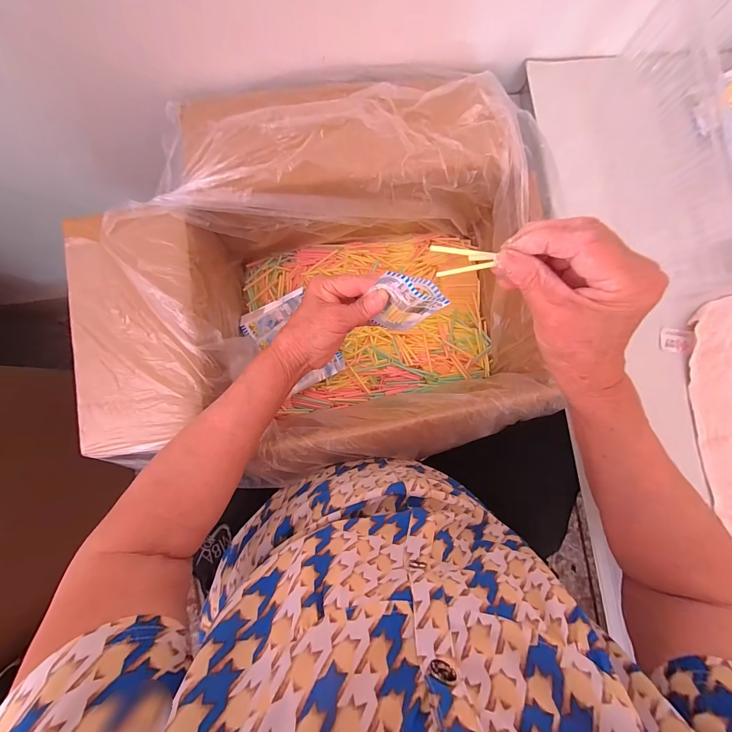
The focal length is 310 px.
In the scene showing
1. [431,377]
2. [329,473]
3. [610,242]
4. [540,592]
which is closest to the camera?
[610,242]

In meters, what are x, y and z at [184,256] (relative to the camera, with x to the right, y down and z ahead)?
(-0.182, -0.109, 0.313)

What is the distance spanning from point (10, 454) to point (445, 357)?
691 mm

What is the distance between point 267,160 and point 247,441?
10.40 inches

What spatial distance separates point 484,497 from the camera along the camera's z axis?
21.18 inches

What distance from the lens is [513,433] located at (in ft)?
1.778

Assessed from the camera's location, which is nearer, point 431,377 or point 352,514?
point 352,514

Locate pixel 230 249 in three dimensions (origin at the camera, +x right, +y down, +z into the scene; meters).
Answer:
(-0.179, -0.155, 0.415)

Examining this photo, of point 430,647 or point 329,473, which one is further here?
point 329,473

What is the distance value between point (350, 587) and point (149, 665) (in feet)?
0.393

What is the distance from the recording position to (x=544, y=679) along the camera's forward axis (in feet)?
0.580

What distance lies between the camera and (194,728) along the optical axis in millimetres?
149

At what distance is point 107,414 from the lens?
0.305 m

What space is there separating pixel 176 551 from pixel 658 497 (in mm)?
365

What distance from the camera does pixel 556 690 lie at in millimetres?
171

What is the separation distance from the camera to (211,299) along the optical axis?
349mm

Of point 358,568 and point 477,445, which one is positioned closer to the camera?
point 358,568

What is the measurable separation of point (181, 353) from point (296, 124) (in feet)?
0.782

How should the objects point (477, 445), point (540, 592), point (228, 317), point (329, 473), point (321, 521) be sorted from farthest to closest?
point (477, 445)
point (228, 317)
point (329, 473)
point (321, 521)
point (540, 592)

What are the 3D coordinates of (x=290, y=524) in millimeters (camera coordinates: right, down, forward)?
(-71, 150, 296)

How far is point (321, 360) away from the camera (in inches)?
12.53

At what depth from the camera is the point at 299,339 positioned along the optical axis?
29.5 cm

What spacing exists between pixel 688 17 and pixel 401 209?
0.356 metres
